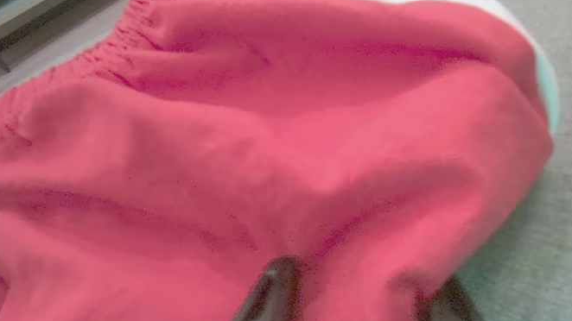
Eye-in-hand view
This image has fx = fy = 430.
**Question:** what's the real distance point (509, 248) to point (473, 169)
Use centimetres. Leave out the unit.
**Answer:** 3

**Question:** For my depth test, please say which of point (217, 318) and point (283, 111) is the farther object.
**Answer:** point (283, 111)

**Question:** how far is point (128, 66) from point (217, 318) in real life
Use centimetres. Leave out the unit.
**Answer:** 8

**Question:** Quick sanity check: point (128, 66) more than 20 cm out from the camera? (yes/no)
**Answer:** no

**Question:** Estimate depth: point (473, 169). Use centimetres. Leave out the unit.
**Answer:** 8

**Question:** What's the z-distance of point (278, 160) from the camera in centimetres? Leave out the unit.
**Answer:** 10

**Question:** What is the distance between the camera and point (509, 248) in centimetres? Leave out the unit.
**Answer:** 10

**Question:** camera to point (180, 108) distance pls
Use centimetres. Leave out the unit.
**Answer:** 11

